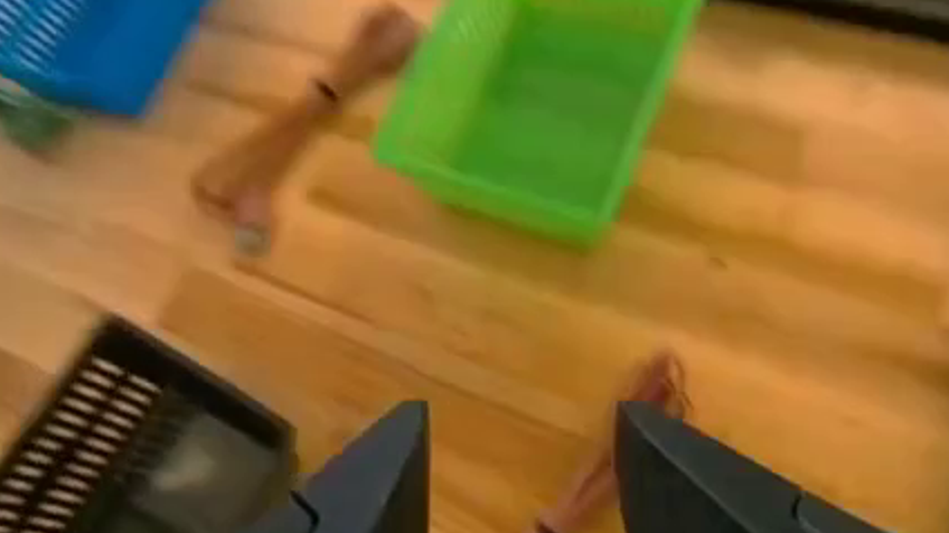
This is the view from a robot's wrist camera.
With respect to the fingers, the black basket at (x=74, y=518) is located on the left.
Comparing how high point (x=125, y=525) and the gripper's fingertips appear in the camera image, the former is lower.
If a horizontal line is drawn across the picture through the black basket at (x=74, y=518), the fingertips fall above it.
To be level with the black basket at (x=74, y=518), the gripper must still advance 19.0 cm.
